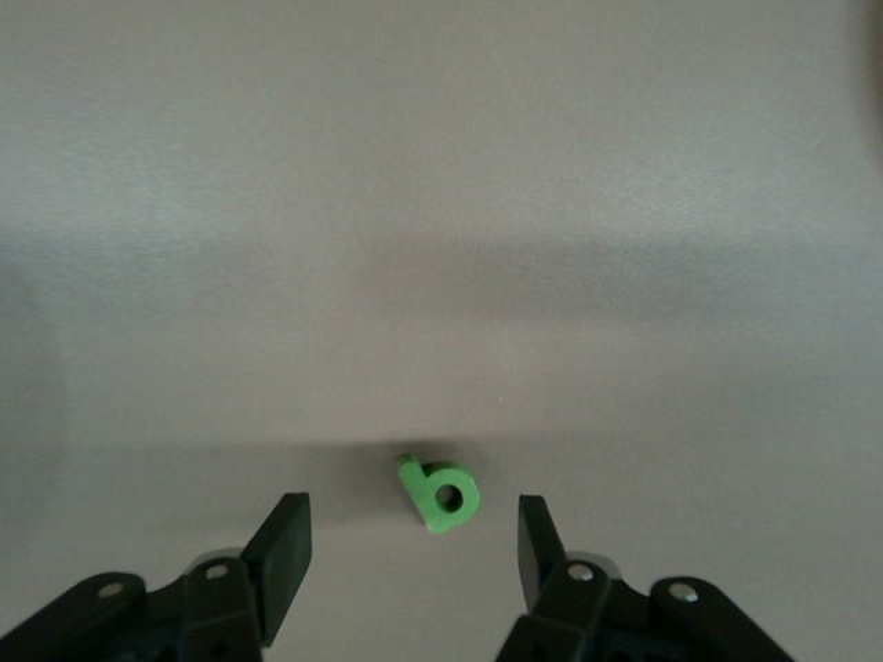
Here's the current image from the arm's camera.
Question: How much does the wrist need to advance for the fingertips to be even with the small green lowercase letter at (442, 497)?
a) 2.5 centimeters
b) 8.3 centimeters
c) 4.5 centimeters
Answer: c) 4.5 centimeters

